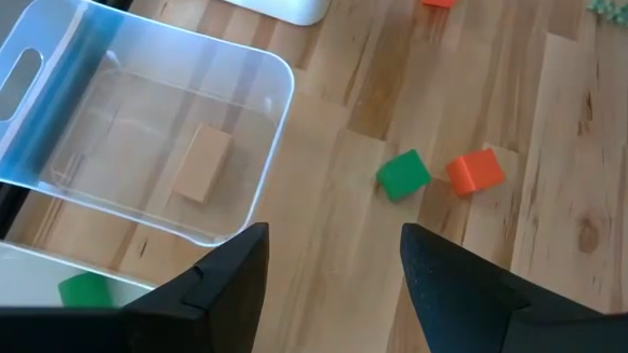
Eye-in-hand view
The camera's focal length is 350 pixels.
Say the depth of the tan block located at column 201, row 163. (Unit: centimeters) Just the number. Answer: 28.8
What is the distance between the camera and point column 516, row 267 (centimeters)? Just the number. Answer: 30.2
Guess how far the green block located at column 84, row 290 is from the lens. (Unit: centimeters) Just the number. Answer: 24.3
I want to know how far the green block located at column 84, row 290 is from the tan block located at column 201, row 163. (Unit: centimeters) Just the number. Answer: 12.4
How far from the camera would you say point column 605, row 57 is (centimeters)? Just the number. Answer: 36.7
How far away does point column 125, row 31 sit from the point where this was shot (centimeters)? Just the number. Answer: 27.6
